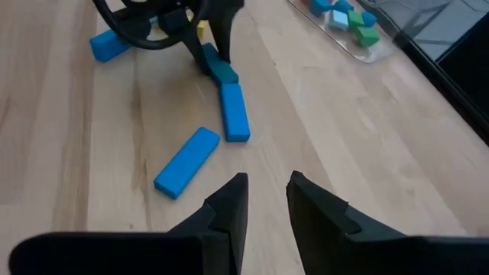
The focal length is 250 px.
If sunlight bounced off a mirror at the blue block at (172, 180) and landed on the green block at (367, 34), which way in the frame would the reflected light travel, left or right?
right
If the image is covered over from the bottom upward, is the green block at (367, 34) hidden before the blue block at (172, 180)?
no
To swap the places of the green block at (367, 34) and the blue block at (172, 180), which way in the image must the blue block at (172, 180) move, left or right?
right
If the camera faces along -z, as in OpenGL, which would have the smaller z coordinate, the blue block at (172, 180) or the green block at (367, 34)?
the green block
If a printer prints this photo starting from its top edge, which of the blue block at (172, 180) or the green block at (367, 34) gets printed first?
the green block
For the blue block at (172, 180) and the green block at (367, 34) to be equally far from the camera by moving only the green block at (367, 34), should the green block at (367, 34) go away from the camera or toward the camera?
toward the camera
